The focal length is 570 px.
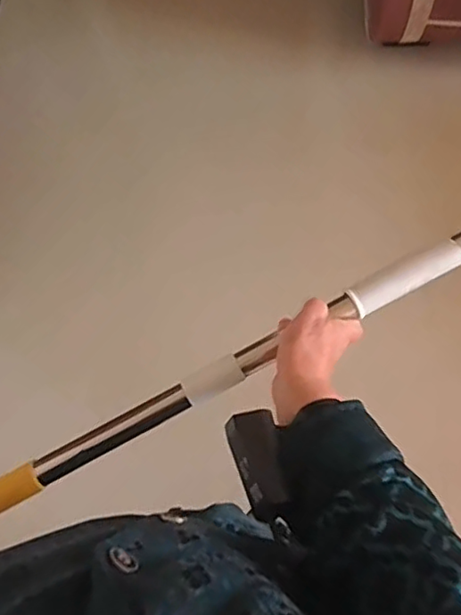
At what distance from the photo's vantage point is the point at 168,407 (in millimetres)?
536

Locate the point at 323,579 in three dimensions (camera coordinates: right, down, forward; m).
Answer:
(0.057, 0.162, 0.367)

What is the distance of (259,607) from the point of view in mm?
269

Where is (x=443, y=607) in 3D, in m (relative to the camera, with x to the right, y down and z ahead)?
(0.110, 0.152, 0.310)

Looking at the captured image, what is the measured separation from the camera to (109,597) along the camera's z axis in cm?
24.9

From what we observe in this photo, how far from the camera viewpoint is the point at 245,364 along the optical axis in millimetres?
538

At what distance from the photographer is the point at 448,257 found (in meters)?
0.531

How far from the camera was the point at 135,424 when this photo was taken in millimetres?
539

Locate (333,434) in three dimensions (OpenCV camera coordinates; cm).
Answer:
(7.1, 8.4, 39.9)

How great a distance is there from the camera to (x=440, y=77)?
1633mm

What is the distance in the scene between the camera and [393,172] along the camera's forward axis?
5.901ft

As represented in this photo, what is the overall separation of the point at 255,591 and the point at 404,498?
0.401 feet

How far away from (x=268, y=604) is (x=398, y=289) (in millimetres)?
333

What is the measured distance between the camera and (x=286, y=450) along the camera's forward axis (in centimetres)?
41.6
